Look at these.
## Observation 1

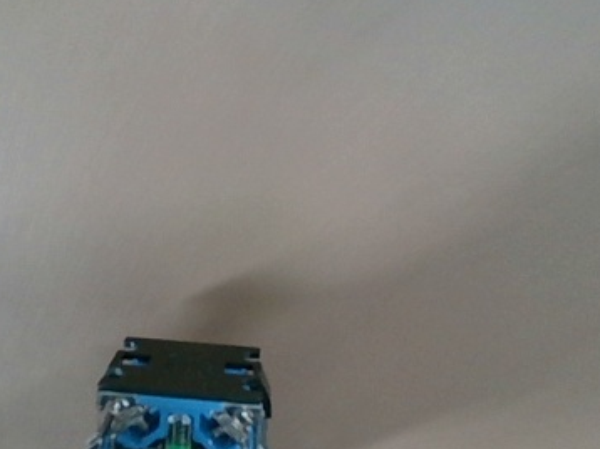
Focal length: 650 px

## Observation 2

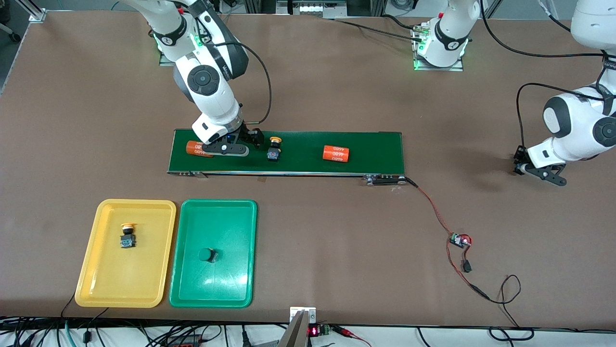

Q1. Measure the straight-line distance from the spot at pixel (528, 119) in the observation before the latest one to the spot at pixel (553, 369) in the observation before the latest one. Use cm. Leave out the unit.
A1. 6.8

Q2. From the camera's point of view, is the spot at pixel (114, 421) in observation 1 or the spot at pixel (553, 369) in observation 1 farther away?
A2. spot at pixel (553, 369) in observation 1

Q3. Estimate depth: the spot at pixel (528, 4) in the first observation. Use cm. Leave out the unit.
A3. 15.9

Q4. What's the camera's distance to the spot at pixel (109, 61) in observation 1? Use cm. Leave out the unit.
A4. 15.2

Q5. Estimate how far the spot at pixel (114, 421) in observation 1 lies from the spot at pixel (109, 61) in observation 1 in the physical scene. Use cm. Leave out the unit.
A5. 8.3

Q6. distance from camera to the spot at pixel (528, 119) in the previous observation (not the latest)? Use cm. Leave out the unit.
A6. 16.5

